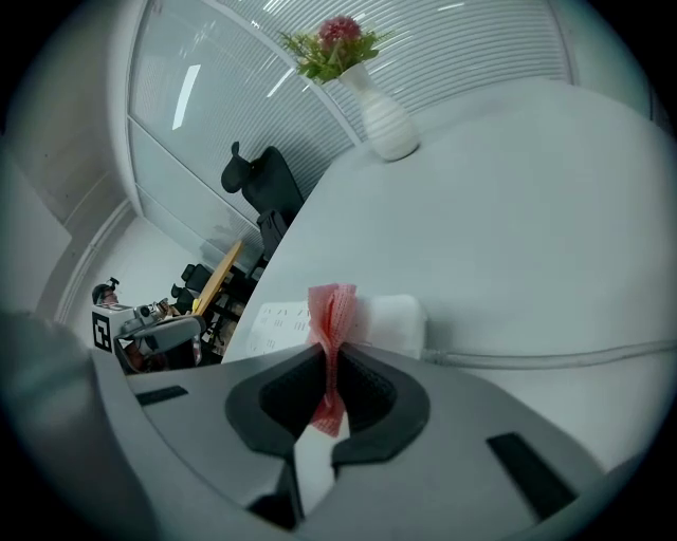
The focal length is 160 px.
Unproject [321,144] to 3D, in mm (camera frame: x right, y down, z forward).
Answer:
(-68, -613, 684)

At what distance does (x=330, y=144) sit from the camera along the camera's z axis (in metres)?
0.68

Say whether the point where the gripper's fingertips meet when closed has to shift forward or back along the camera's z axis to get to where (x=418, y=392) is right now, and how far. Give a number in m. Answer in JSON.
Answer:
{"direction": "back", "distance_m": 0.058}

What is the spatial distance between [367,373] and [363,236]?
7.08 inches

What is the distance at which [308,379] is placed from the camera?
8.1 centimetres

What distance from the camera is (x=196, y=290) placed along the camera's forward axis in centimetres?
243.2

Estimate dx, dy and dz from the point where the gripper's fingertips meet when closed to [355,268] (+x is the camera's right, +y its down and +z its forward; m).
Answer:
(0.033, -0.050, 0.088)

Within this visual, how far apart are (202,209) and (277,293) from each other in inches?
68.27

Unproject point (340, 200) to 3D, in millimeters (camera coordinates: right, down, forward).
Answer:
(12, -152, 351)

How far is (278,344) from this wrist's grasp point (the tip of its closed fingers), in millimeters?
87

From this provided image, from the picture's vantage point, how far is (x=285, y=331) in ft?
0.56

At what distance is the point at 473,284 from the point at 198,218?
87.63 inches

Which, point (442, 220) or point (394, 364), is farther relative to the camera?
point (442, 220)

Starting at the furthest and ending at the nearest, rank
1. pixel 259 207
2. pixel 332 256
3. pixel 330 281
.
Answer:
pixel 259 207
pixel 332 256
pixel 330 281

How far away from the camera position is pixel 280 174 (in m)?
0.70

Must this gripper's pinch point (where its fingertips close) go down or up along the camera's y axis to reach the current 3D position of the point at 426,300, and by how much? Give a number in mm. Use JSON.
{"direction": "up", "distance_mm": 25}

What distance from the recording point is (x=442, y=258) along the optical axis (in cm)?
12.9

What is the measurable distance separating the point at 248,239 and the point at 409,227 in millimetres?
1743

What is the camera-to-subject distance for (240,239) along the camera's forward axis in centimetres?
161.4

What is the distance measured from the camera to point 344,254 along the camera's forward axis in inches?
8.89

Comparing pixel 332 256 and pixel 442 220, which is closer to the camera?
pixel 442 220

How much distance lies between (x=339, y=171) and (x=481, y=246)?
21.19 inches

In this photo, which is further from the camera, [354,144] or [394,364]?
[354,144]

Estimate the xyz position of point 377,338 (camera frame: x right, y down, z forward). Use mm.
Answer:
(30, 51, 104)

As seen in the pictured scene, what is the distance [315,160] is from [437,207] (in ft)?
2.67

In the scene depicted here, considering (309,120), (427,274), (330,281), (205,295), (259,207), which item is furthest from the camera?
(205,295)

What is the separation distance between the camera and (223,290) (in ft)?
5.67
